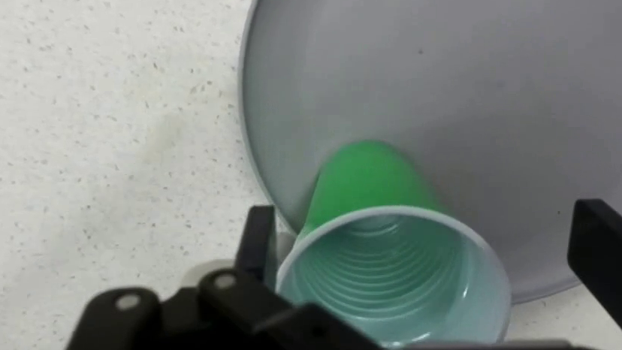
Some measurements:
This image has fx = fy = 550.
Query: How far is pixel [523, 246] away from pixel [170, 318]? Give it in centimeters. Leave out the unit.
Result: 26.3
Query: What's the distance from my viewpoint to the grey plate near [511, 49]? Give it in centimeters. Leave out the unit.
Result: 28.2
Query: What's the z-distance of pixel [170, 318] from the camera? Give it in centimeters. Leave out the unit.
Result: 11.4
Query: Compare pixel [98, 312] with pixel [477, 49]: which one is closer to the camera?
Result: pixel [98, 312]
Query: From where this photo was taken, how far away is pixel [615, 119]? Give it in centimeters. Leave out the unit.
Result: 29.5
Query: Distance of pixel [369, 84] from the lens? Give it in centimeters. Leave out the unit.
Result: 29.0
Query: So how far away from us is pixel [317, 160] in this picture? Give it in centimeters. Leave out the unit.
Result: 30.6
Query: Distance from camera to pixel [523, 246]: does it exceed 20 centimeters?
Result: yep
